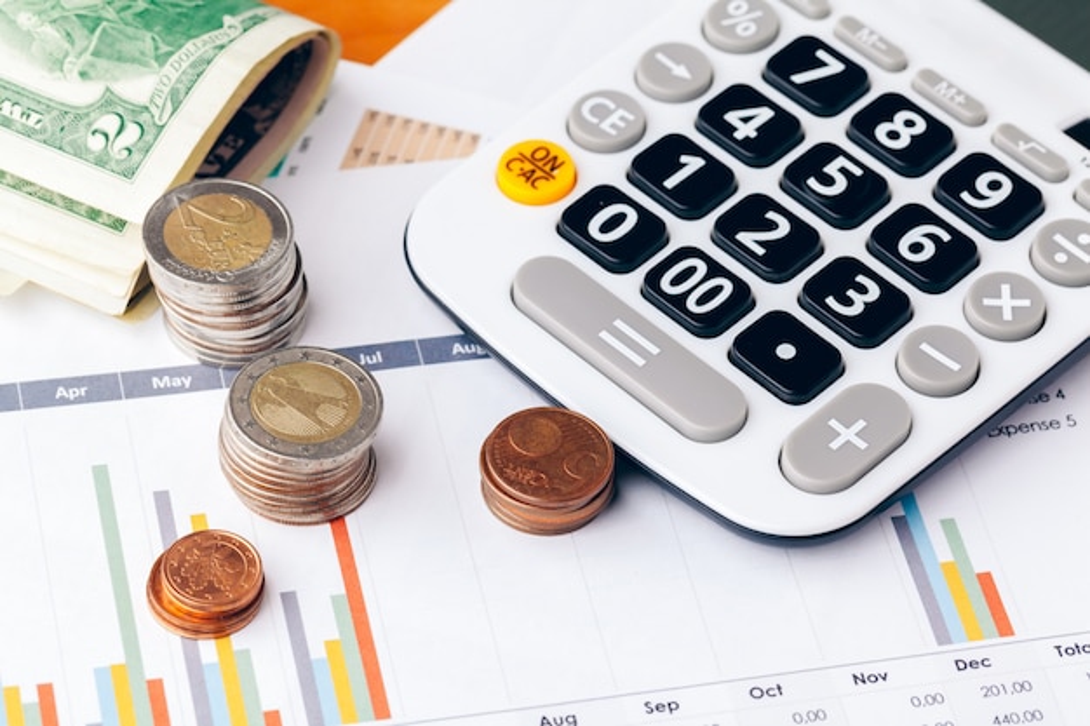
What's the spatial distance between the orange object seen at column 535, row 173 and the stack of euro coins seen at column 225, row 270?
Around 5.8 cm.

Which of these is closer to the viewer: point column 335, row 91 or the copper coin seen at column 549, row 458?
The copper coin seen at column 549, row 458.

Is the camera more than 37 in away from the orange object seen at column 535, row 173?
No.

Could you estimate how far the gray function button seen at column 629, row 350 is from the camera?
Around 43.4 cm.

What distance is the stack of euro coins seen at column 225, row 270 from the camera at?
Around 43.6 cm.

